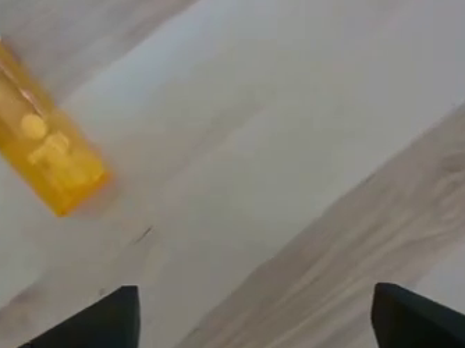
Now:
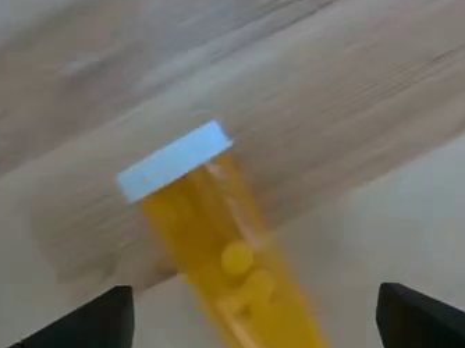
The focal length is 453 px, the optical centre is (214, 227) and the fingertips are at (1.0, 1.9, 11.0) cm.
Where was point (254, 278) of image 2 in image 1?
[50, 140]
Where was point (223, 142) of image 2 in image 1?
out of view
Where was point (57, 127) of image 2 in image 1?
out of view
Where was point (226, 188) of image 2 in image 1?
[2, 65]
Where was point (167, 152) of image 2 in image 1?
out of view
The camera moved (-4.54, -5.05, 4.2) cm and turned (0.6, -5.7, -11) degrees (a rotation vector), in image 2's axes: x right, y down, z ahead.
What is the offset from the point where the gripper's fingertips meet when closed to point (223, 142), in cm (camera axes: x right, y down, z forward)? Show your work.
Match in image 1: out of view, so can't triangulate
Estimated depth ≈ 10.0 cm
Right of the camera = (x − centre x) × depth / focal length = (223 − 214) × 10.0 / 453 = 0.2 cm
Down from the camera = (y − centre y) × depth / focal length = (142 − 227) × 10.0 / 453 = -1.9 cm
Offset = (right, down, depth) − fingertips = (0.2, -1.9, 10.0) − (1.0, 1.9, 11.0) = (-0.8, -3.8, -1.0) cm
Between the fingers? no
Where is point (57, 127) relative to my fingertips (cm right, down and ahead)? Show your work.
Match in image 1: out of view, so can't triangulate
Estimated depth ≈ 11.7 cm
Right of the camera = (x − centre x) × depth / focal length = (57 − 214) × 11.7 / 453 = -4.1 cm
Down from the camera = (y − centre y) × depth / focal length = (127 − 227) × 11.7 / 453 = -2.6 cm
Offset = (right, down, depth) − fingertips = (-4.1, -2.6, 11.7) − (1.0, 1.9, 11.0) = (-5.1, -4.5, 0.7) cm
Between the fingers? no
